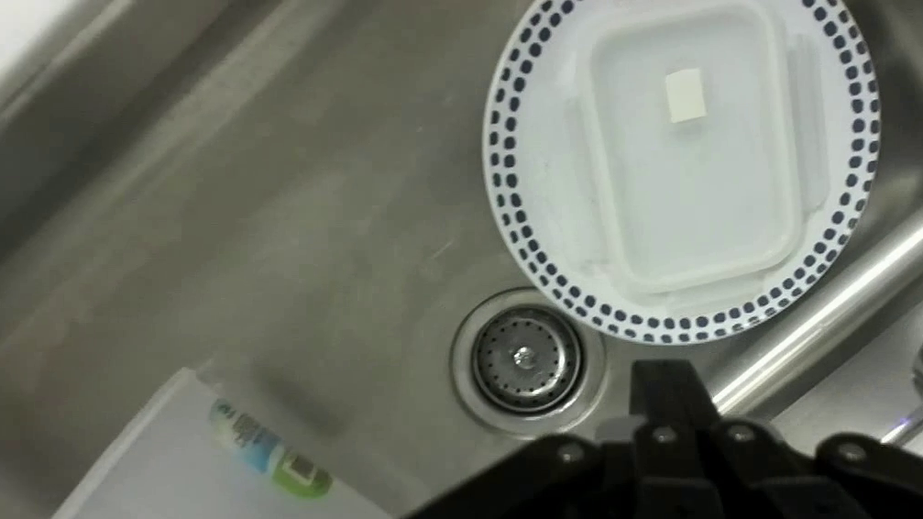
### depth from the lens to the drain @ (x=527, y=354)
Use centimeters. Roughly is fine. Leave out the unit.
49

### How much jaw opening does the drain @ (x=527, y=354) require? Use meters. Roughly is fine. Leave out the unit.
0.08

